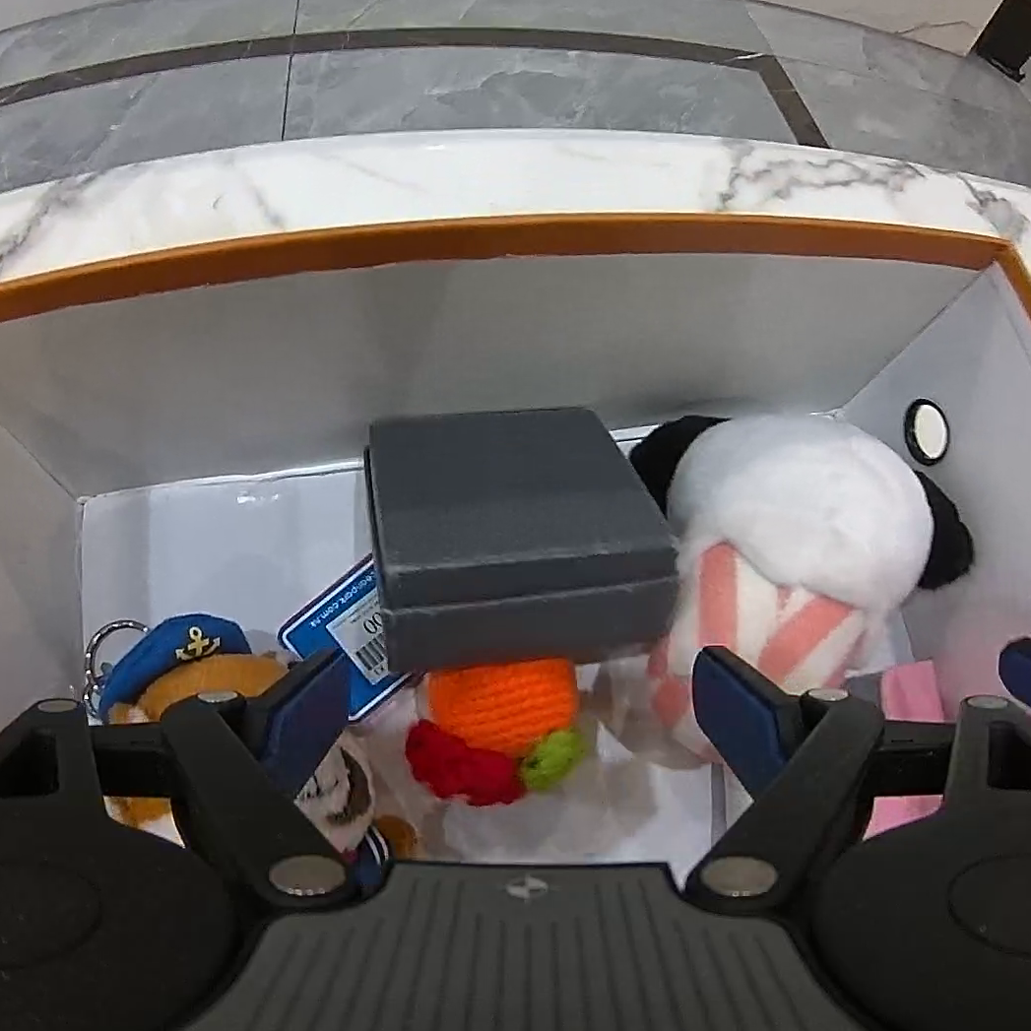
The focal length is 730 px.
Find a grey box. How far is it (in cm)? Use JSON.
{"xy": [511, 518], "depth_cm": 17.2}
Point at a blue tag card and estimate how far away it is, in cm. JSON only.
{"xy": [346, 627], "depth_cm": 21.1}
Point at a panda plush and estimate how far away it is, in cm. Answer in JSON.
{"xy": [799, 518], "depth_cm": 17.8}
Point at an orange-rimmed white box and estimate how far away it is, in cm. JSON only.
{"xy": [422, 232], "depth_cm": 13.6}
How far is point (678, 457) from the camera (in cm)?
21.8
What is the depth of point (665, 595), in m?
0.174
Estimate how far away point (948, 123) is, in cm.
107.6
